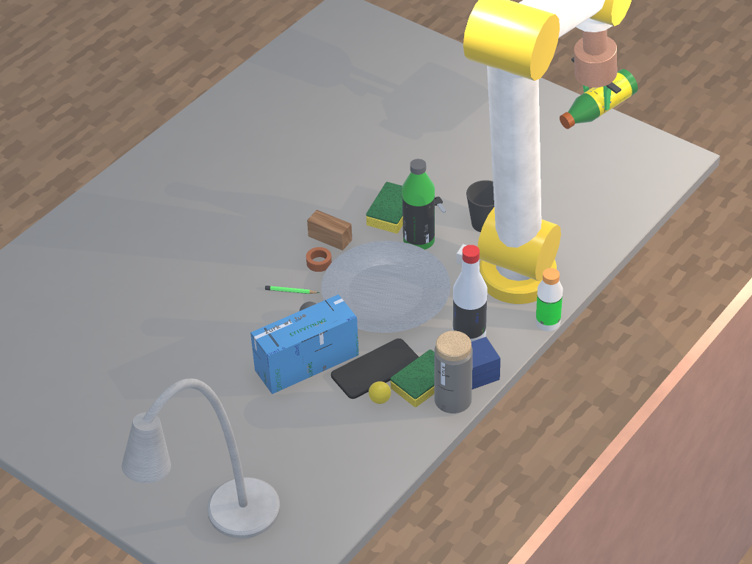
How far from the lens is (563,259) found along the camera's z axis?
10.551ft

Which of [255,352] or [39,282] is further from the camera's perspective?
[39,282]

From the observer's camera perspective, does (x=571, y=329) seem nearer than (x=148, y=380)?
No

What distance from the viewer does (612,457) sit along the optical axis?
2.629 meters

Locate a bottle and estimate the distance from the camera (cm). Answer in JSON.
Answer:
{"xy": [595, 100], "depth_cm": 322.2}

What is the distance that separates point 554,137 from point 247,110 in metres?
0.649

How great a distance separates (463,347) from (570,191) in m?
0.623

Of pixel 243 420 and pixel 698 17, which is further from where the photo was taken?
pixel 698 17

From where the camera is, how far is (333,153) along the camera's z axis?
3451 millimetres

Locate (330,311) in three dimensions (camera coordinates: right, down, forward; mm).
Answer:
(-82, 53, 2994)

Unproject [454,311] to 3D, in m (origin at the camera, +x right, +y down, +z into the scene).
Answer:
(0.140, 0.052, 2.997)

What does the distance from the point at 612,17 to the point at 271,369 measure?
870mm

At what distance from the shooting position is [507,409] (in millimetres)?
4045

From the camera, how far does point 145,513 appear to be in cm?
281.8

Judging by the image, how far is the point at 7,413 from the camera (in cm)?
298.2

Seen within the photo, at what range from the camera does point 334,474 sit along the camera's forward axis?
2.866 m

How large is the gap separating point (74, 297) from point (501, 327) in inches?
31.72

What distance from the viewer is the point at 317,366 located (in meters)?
3.013
